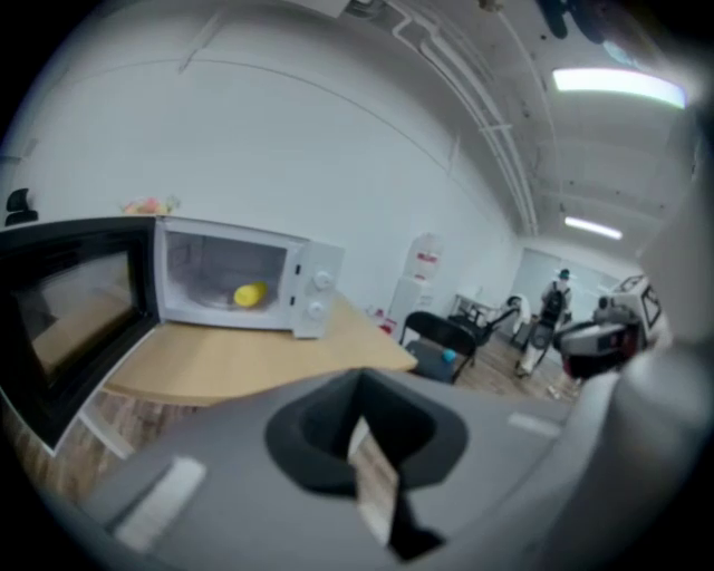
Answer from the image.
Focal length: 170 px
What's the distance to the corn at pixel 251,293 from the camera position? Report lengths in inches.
The depth is 14.5 inches.

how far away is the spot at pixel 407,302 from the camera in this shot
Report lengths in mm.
1603 millimetres from the camera.

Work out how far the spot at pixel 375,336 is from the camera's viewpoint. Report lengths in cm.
It's 53.5 centimetres away.

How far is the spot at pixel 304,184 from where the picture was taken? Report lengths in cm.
98.9 centimetres, roughly.

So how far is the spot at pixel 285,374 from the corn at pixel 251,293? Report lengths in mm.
Approximately 208 millimetres.

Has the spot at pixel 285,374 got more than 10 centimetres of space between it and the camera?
yes

